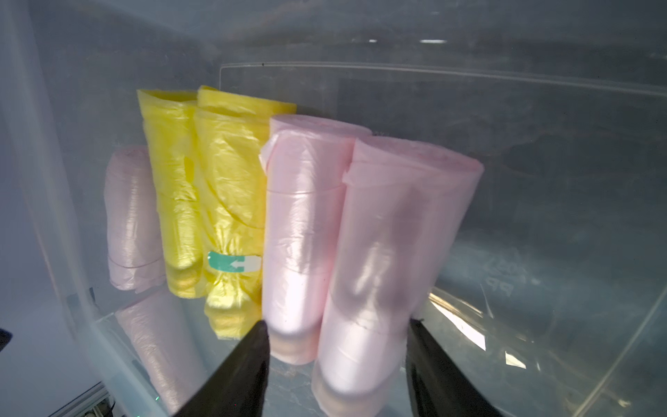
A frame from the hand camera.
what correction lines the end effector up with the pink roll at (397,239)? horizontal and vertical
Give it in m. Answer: 0.021 m right and 0.041 m up
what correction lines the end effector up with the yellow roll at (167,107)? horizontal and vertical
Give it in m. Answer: 0.088 m left and 0.075 m up
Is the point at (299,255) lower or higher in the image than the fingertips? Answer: higher
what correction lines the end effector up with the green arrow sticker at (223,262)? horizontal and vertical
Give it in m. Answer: 0.060 m left and 0.006 m up
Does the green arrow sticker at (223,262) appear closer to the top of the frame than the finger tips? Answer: yes
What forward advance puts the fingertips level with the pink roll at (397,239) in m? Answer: about 0.005 m
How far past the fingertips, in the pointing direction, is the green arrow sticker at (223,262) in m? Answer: about 0.036 m
